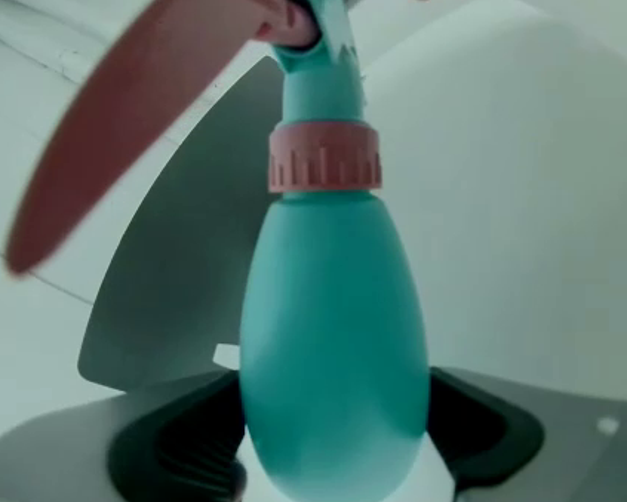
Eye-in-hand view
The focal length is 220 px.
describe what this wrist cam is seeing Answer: A close-up of a teal spray bottle with a pinkish-red collar, between dark gripper fingers, with pale surfaces and a dark grey curved panel behind it.
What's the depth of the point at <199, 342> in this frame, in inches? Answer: 12.4 in.
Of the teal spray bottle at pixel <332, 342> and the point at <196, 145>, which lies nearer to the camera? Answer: The teal spray bottle at pixel <332, 342>.
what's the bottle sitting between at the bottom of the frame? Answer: It's between the two dark gripper fingers.
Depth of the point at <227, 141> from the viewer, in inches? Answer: 15.6 in.
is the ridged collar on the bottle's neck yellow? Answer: No, the ridged collar is pinkish-red.
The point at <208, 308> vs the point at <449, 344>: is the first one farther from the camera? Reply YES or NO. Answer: YES.
